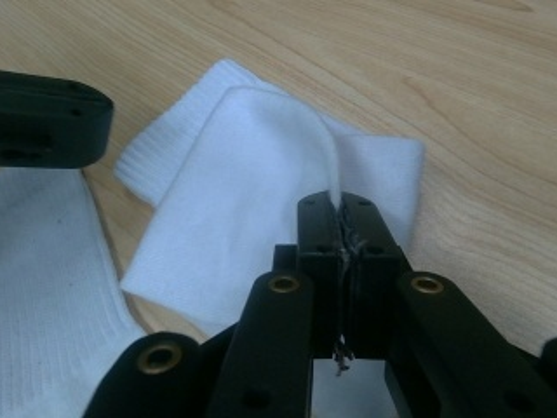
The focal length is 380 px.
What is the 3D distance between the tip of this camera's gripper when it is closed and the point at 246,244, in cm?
2.4

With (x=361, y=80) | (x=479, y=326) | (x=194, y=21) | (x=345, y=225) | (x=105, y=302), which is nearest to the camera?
(x=479, y=326)

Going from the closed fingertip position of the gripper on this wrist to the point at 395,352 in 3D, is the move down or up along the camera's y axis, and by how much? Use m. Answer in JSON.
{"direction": "down", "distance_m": 0.022}

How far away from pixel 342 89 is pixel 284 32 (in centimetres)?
4.7

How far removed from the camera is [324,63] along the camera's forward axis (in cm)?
16.6

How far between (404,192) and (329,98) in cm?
6.5

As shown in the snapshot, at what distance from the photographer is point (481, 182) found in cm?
12.8

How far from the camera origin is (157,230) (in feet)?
0.400

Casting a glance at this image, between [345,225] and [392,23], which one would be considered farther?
[392,23]

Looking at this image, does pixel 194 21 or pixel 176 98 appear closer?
pixel 176 98

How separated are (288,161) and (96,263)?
0.270 feet

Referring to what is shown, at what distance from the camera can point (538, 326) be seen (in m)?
0.106

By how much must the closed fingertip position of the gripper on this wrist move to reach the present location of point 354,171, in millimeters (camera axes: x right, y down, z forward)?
(9, -18, 2)

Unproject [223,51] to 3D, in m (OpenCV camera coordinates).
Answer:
(-0.026, -0.076, 0.183)

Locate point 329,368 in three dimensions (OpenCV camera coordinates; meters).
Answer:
(0.013, 0.039, 0.092)

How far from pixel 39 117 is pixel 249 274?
7.4 centimetres

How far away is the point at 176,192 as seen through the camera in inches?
5.09

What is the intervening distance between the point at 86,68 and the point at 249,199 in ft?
0.451

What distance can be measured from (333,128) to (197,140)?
0.052 m

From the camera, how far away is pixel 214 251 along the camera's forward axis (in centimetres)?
11.7

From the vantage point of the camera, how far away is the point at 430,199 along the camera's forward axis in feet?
0.416

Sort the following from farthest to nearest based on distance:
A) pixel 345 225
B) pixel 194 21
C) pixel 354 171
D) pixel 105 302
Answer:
pixel 194 21, pixel 105 302, pixel 354 171, pixel 345 225

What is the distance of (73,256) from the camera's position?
0.482ft

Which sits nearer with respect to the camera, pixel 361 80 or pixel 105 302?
pixel 105 302

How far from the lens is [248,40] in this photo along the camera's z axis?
0.597ft

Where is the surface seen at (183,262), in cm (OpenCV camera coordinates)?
(-2.9, 1.6, 11.6)

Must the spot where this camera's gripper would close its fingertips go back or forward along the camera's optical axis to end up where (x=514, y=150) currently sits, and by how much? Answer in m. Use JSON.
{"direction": "forward", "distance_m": 0.018}
